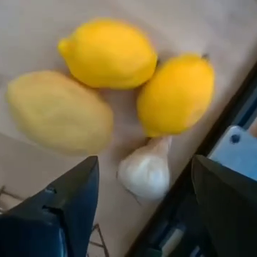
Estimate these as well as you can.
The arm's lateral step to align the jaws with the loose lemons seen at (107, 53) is 21mm left.
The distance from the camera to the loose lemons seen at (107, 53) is 148mm.
